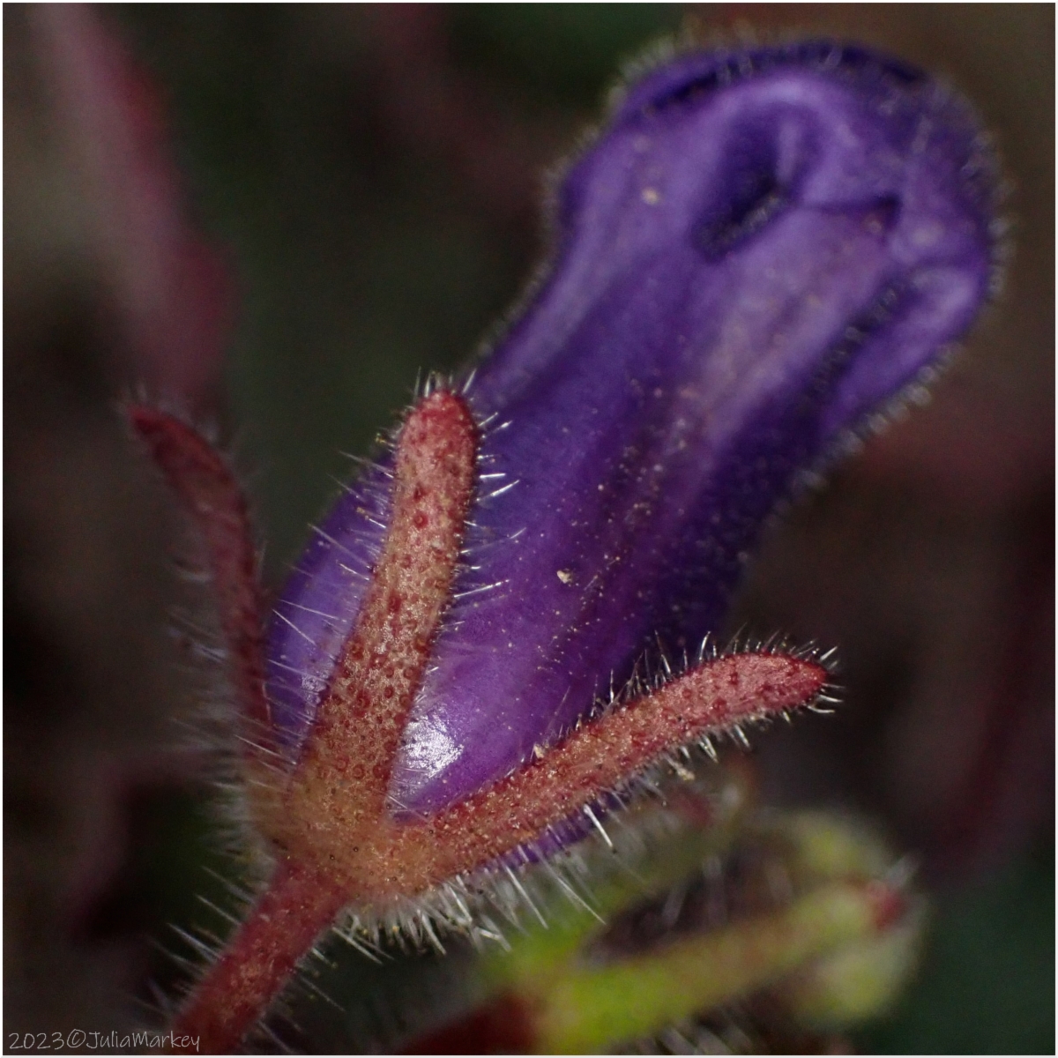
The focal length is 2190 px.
object width the purple corolla tube - 5 mm
the purple corolla tube overall length - 15 mm
Distance (the red stem located at x=259, y=958, the purple corolla tube located at x=670, y=386) - 11 mm
